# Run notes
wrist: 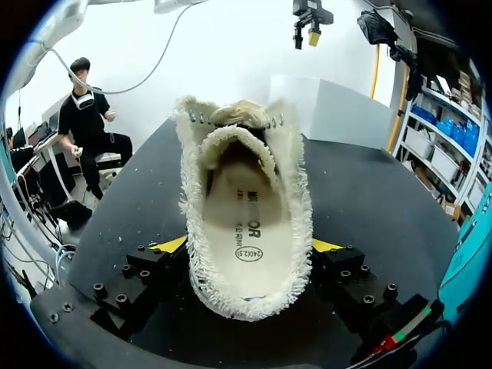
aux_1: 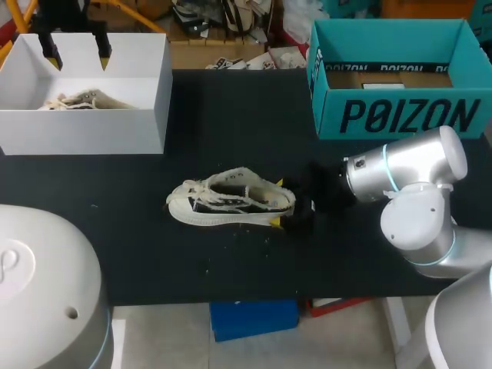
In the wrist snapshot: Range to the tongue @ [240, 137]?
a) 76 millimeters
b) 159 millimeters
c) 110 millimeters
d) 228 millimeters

c)

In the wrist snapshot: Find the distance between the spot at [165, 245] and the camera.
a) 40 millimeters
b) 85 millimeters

b)

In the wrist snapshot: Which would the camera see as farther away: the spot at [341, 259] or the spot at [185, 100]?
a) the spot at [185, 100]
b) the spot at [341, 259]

a)

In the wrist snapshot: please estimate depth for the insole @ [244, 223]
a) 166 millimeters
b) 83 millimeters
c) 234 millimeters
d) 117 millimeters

d)

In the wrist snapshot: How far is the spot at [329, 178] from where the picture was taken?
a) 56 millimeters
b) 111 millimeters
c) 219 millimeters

c)

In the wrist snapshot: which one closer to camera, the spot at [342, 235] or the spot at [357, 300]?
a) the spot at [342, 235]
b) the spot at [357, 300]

b)

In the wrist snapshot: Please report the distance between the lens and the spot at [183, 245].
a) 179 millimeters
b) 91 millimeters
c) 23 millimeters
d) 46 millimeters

b)

